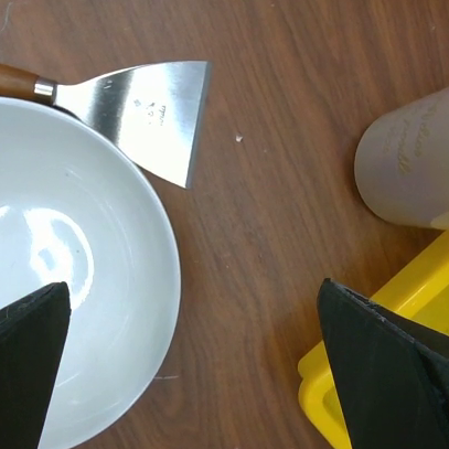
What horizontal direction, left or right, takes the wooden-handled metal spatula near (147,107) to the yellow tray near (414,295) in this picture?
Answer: right
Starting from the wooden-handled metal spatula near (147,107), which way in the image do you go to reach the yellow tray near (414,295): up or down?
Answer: down
